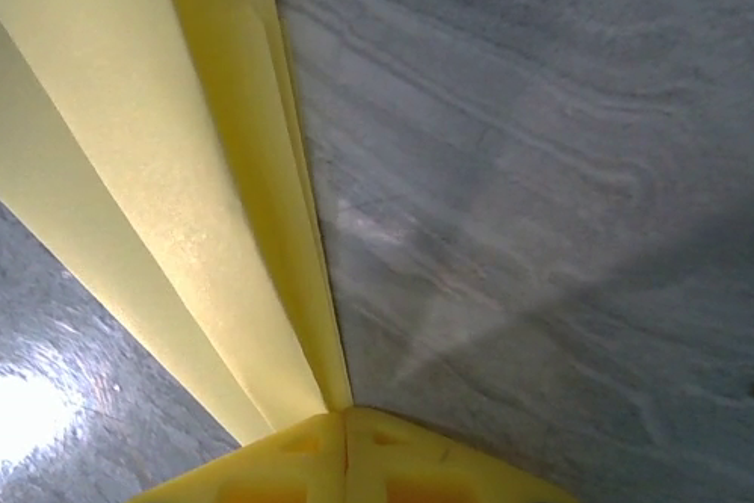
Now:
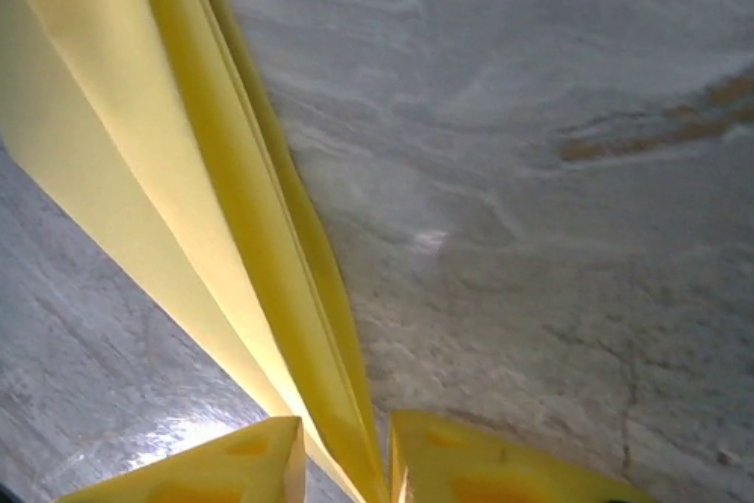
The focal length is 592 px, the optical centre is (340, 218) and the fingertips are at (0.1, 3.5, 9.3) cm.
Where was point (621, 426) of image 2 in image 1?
out of view
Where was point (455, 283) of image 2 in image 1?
[556, 457]
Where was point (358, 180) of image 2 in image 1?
[471, 327]
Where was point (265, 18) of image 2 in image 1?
[403, 117]
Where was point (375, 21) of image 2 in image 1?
[565, 180]
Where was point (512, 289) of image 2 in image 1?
[626, 484]
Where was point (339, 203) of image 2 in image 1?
[434, 340]
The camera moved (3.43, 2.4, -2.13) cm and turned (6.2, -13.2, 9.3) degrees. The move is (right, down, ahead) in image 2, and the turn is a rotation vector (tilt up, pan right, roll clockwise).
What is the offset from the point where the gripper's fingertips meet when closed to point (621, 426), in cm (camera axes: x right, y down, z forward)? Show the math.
Match in image 1: out of view, so can't triangulate
Depth ≈ 7.9 cm
Right of the camera = (x − centre x) × depth / focal length = (621 − 340) × 7.9 / 592 = 3.7 cm
Down from the camera = (y − centre y) × depth / focal length = (426 − 218) × 7.9 / 592 = 2.8 cm
From the fingertips = (right, down, depth) − fingertips = (3.7, 2.8, 7.9) − (0.1, 3.5, 9.3) = (3.6, -0.7, -1.4) cm
Would the fingertips close on that exact spot? maybe
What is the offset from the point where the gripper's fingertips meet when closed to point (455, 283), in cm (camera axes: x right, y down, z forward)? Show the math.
Match in image 1: (556, 457)
Lens distortion: small
Corrected for the turn = (556, 457) rotated by (-6.2, 13.2, -9.3) degrees = (796, 516)
Parallax in x = 796 − 455 = 341 px
Pixels from centre = 796 − 340 = 456 px
Depth = (focal length × move right − pixels from centre × move ahead) / parallax = (592 × 3.43 − 456 × (-2.13)) / 341 = (2030.56 − (-971.28)) / 341 = 3001.84 / 341 = 8.8 cm
Right of the camera = (x − centre x) × depth / focal length = (455 − 340) × 8.8 / 592 = 1.7 cm
Down from the camera = (y − centre y) × depth / focal length = (283 − 218) × 8.8 / 592 = 1.0 cm
From the fingertips = (right, down, depth) − fingertips = (1.7, 1.0, 8.8) − (0.1, 3.5, 9.3) = (1.6, -2.5, -0.5) cm
Would the fingertips close on that exact spot? no
